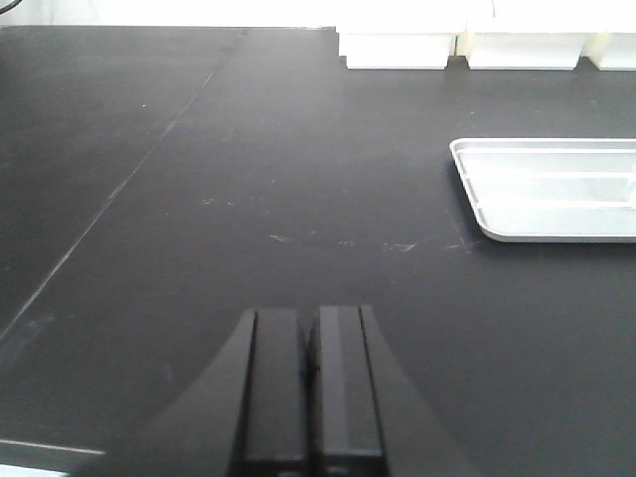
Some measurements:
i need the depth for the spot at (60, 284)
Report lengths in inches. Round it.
13 in
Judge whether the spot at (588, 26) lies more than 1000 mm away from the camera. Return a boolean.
false
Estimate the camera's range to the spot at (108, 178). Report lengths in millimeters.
443 mm
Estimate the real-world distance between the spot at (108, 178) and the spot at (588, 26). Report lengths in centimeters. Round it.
56 cm
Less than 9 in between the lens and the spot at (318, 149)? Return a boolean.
false
